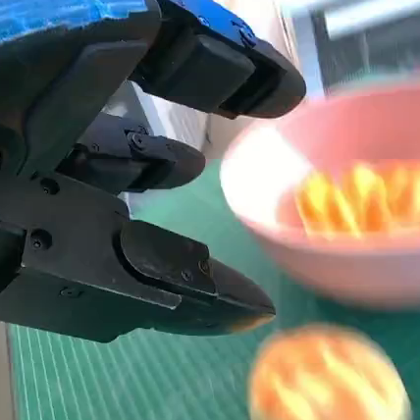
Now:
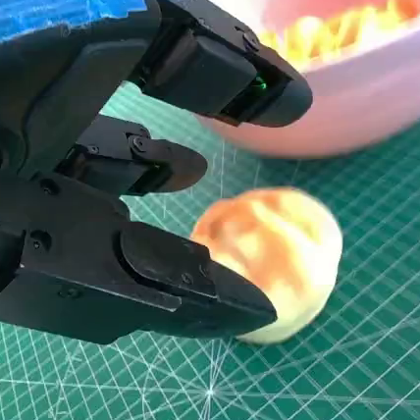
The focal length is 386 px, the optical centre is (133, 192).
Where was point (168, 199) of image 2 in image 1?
hidden
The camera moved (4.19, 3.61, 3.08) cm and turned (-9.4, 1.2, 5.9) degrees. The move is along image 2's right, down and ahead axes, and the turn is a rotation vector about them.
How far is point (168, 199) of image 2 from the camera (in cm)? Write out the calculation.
Same point in image 1: hidden, so can't triangulate
Estimated depth: about 27.9 cm
